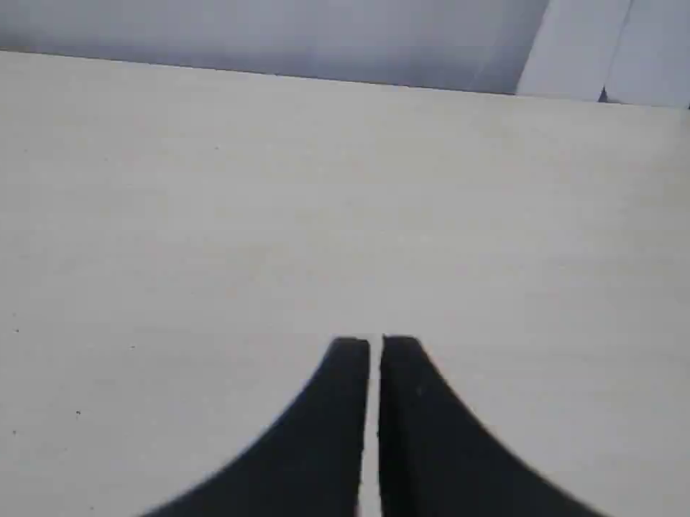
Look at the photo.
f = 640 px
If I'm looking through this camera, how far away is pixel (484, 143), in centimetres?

about 62.3 centimetres

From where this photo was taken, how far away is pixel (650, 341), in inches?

about 16.1 inches

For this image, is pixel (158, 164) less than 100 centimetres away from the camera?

yes

